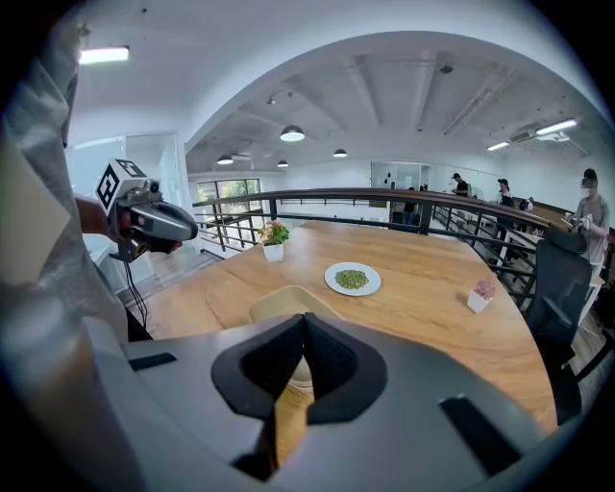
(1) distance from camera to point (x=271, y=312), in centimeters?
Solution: The camera is 28 cm from point (x=271, y=312).
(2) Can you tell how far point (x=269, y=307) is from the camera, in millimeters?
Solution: 280 mm, roughly.
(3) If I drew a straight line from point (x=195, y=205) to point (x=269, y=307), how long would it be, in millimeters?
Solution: They're about 3085 mm apart.
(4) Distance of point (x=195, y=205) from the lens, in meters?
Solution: I'd say 2.36 m.
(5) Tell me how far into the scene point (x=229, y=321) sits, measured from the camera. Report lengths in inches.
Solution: Close to 11 in.
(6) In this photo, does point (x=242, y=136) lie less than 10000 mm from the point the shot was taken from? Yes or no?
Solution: yes
